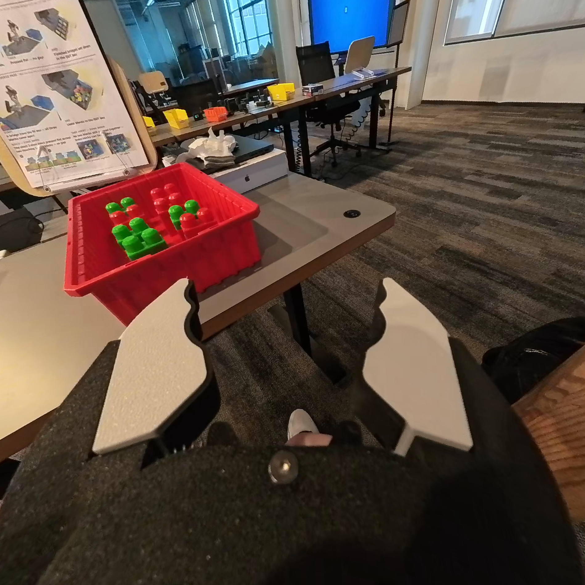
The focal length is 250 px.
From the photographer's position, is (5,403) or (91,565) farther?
(5,403)

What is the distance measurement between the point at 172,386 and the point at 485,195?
2631 millimetres

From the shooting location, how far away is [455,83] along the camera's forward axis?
4023 mm

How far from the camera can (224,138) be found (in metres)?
0.696

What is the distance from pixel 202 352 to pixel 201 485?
0.039 m

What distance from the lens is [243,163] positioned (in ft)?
2.184

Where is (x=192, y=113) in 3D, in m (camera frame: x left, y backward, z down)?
(1.008, -2.498, -1.808)

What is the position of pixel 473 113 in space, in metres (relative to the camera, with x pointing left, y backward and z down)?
(-2.657, -3.645, -2.625)

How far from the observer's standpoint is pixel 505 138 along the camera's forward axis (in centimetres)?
282.2

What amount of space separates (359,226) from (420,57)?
548.5cm

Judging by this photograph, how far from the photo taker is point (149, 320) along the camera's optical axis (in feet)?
0.304

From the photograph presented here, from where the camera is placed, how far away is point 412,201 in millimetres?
2129

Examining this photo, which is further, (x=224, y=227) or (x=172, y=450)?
(x=224, y=227)

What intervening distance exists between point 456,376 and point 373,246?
1.798 meters

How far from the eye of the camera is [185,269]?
0.373 m

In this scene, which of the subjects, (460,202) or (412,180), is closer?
(460,202)

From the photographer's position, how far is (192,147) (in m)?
0.661

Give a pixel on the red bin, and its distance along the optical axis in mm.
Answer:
[219,251], 392 mm
